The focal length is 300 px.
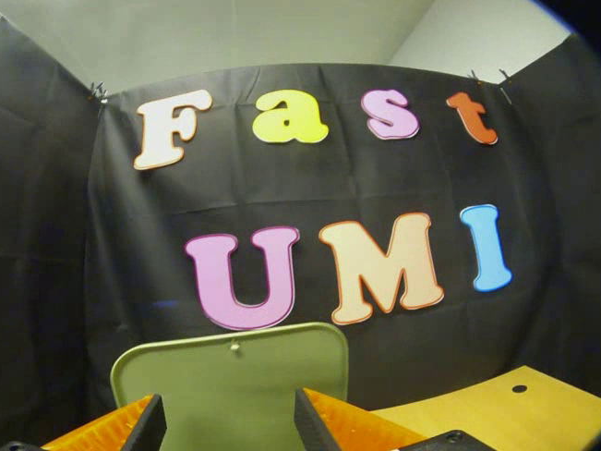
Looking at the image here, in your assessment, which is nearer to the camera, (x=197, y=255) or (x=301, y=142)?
(x=197, y=255)

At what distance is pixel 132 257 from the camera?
666 millimetres

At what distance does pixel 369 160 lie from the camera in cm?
82.6

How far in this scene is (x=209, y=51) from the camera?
1.69m

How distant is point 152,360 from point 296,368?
0.327ft

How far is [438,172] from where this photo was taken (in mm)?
830

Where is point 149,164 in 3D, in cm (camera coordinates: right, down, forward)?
(-42.7, -21.5, 75.3)

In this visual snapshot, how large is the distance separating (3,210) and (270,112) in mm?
785

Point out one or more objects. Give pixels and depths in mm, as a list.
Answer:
- lid (231,382): 167 mm

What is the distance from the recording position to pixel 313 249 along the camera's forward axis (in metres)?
0.72

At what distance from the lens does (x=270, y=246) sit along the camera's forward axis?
2.310ft

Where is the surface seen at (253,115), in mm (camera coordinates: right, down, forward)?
(-128, -392, 848)

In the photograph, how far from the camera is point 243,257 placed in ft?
2.27

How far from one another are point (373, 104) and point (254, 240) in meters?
0.65

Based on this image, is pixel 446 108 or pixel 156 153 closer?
pixel 156 153

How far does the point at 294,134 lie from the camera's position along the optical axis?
83.2cm

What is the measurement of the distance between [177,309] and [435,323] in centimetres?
67.9

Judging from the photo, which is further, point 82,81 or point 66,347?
point 82,81
